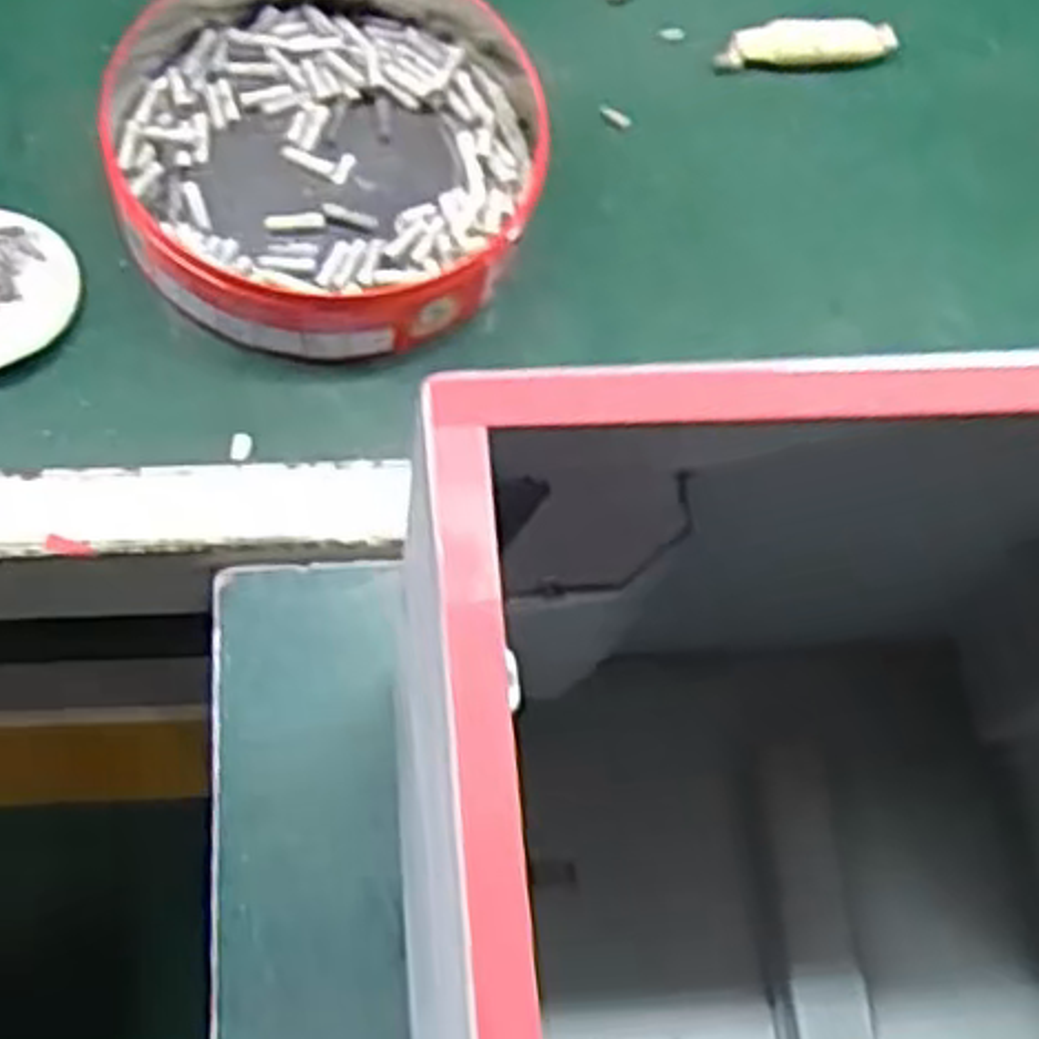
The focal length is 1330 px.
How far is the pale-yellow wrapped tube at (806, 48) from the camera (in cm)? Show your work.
Endpoints: (717, 53), (898, 49)
Actual size ≈ 11.6 cm
Size in pixels = sqrt((898 - 717)^2 + (53 - 49)^2) = 181 px
Distance from the camera = focal length * actual size / size in pixels = 1330 * 11.6 / 181 = 85.2 cm
